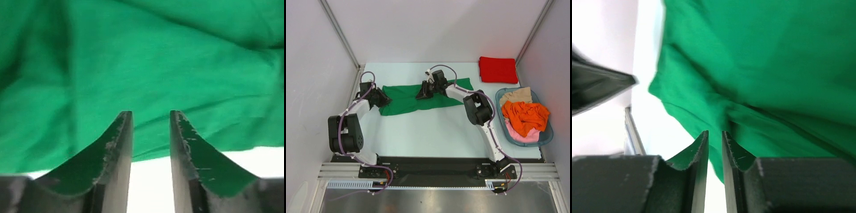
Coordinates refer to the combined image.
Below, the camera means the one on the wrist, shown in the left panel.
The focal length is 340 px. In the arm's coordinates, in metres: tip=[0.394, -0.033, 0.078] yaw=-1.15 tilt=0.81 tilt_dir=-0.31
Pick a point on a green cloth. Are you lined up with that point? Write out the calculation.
Green cloth: at (159, 0)
Where the gripper would land if it went straight down: (89, 83)
Offset right in the picture ≈ 0.052 m
Offset up in the picture ≈ 0.046 m
Picture right, in the arm's axes = (cos(yaw), sin(yaw)) = (cos(-1.15), sin(-1.15)) = (0.408, -0.913)
Picture up, in the arm's axes = (-sin(yaw), cos(yaw)) = (0.913, 0.408)
Move = offset right × picture right + offset up × picture up = 0.052 × (0.408, -0.913) + 0.046 × (0.913, 0.408) = (0.063, -0.029) m
New position = tip + move = (0.394, -0.033) + (0.063, -0.029) = (0.457, -0.062) m
Length of the move = √(0.063² + (-0.029)²) = 0.069 m
Lined up (within 0.02 m)? 0.069 ≥ 0.02, so no
